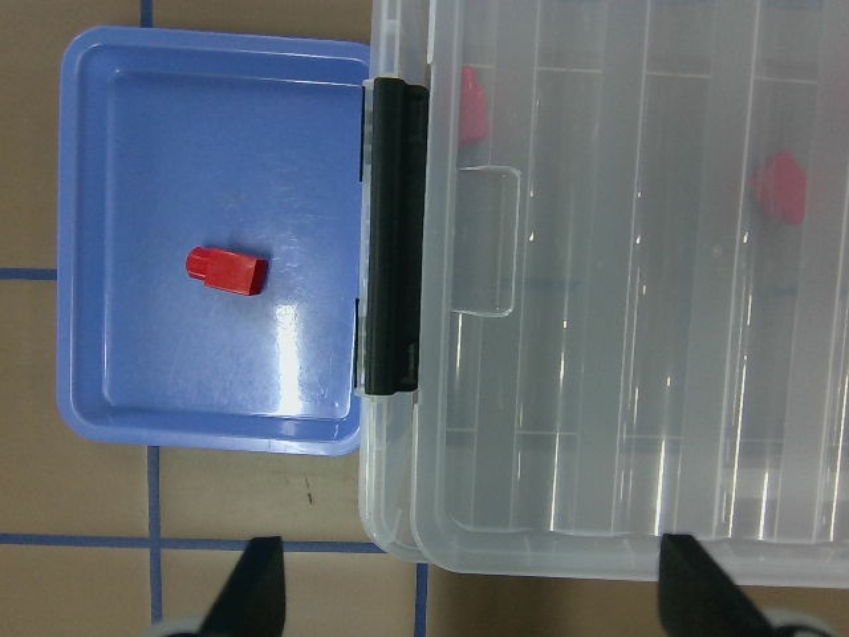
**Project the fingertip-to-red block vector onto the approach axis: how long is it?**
about 0.342 m

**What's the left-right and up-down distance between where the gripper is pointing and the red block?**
0.174 m to the left, 0.064 m up

